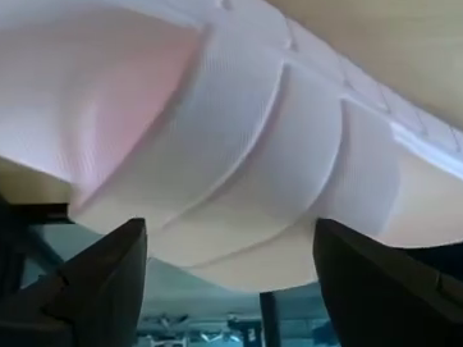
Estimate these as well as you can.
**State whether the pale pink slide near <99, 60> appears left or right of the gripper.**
left

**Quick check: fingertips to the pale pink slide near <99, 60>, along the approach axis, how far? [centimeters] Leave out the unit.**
2.3

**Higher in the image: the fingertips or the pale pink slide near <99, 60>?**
the pale pink slide near <99, 60>

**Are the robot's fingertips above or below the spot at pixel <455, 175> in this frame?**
below

